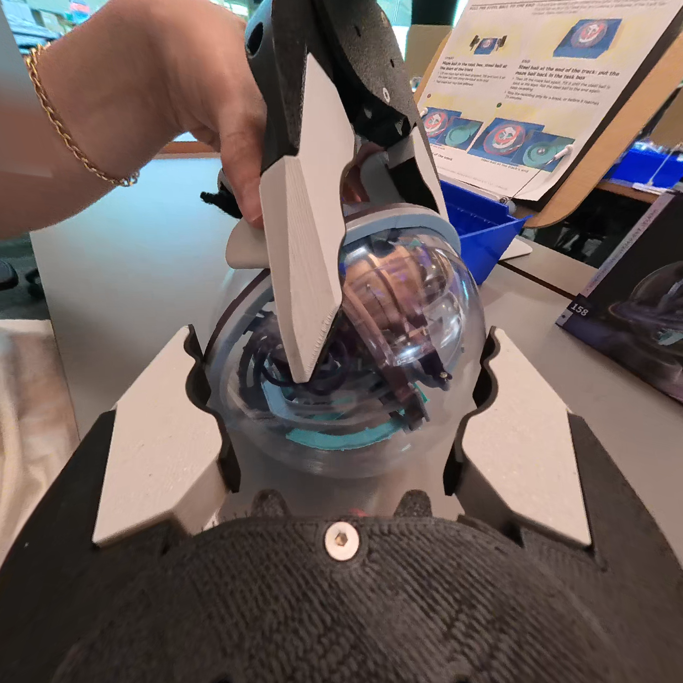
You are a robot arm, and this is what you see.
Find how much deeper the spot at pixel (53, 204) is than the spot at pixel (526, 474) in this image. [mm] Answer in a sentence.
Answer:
The spot at pixel (53, 204) sits 128 mm further back.
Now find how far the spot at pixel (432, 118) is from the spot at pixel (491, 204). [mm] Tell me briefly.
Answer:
approx 210 mm
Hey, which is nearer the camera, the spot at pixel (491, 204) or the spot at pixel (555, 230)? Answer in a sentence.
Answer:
That would be the spot at pixel (491, 204).
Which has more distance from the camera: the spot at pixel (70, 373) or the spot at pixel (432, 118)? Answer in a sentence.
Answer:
The spot at pixel (432, 118) is deeper.
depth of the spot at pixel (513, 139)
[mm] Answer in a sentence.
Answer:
It's roughly 408 mm from the lens.
